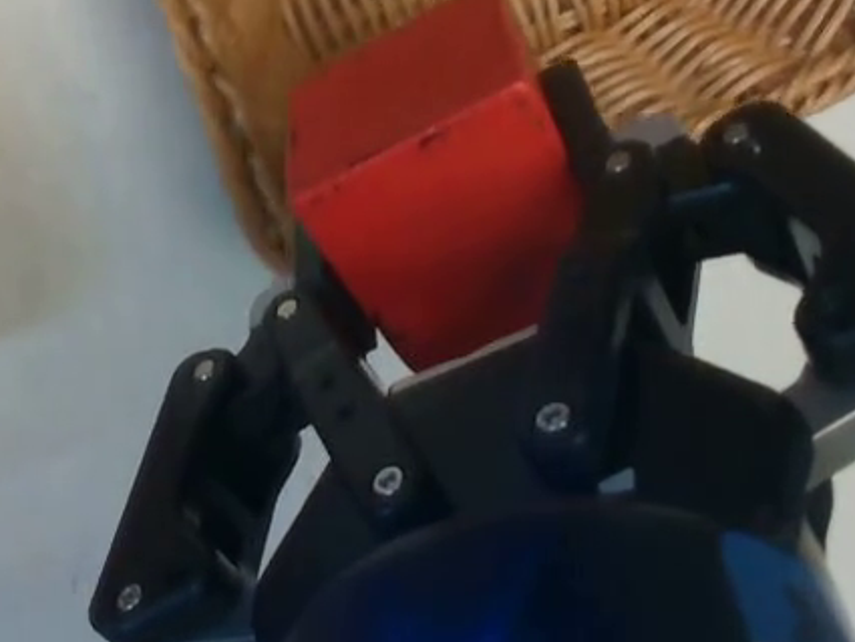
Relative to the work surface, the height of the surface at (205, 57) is six centimetres.
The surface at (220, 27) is six centimetres above the work surface.
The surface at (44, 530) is zero centimetres above the work surface.
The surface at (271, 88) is four centimetres above the work surface.
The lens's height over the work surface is thirty-seven centimetres.
